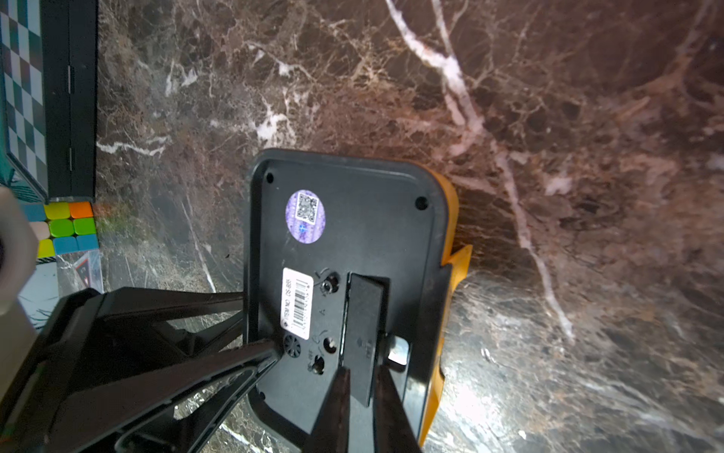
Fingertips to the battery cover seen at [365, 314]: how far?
2.2 cm
